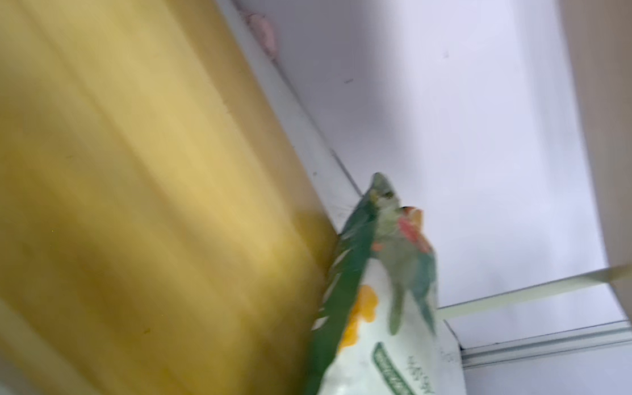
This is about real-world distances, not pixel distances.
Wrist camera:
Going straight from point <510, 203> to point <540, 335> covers 399 millimeters.
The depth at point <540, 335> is 715 millimeters.
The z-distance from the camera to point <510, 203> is 469 millimeters.
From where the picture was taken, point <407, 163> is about 438 millimeters away.
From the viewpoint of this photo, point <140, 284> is 130 millimeters away.
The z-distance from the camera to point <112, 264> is 123 millimeters.
